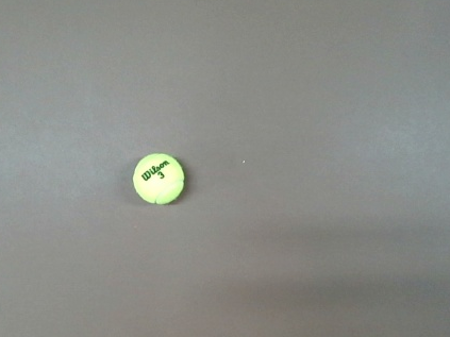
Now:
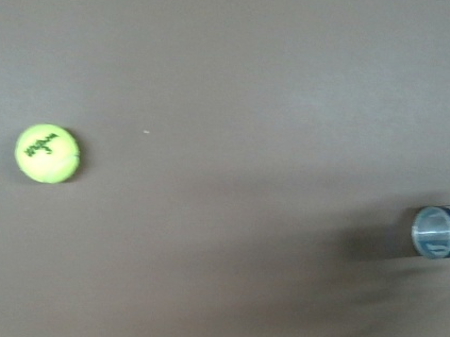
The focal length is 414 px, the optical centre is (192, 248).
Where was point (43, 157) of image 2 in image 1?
[155, 181]
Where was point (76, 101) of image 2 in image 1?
[184, 134]
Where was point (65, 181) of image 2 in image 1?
[171, 203]
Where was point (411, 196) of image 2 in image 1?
out of view
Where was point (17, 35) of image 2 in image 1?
[139, 80]
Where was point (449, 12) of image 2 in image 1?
out of view
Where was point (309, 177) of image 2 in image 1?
[397, 205]
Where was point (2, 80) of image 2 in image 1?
[124, 117]
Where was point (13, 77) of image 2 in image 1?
[133, 114]
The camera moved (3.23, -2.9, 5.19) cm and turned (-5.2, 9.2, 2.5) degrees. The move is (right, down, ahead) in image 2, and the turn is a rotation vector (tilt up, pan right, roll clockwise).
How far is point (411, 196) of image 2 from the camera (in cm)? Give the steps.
Same point in image 1: out of view, so can't triangulate
Estimated depth ≈ 60.9 cm
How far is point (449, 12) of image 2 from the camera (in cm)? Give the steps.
Same point in image 1: out of view, so can't triangulate
Estimated depth ≈ 55.5 cm
